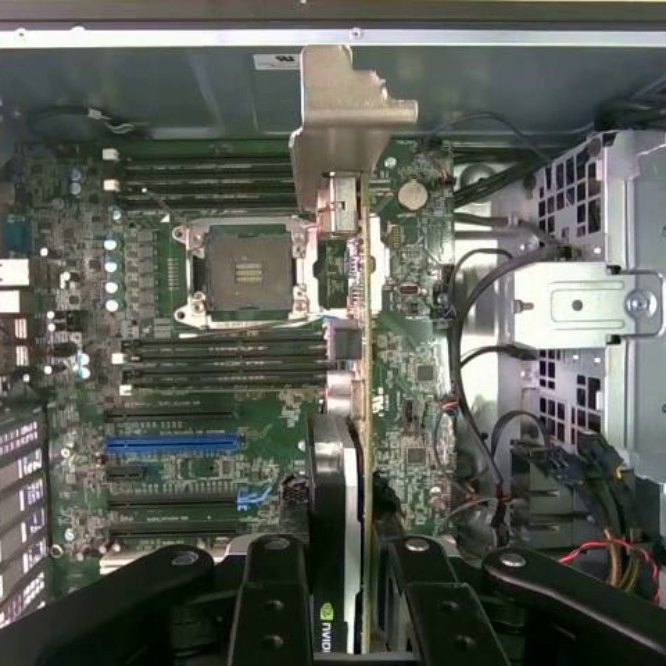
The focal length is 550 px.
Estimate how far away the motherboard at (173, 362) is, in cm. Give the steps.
Actual span ≈ 28.8 cm
Endpoints: (27, 371), (444, 348)
Apparent span = √((444 − 27)² + (371 − 348)²) = 418 px
Depth = focal length × actual span / apparent span = 550 × 28.8 / 418 = 37.9 cm
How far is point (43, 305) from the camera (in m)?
0.371
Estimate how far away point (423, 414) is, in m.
0.385
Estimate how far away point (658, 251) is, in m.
0.305
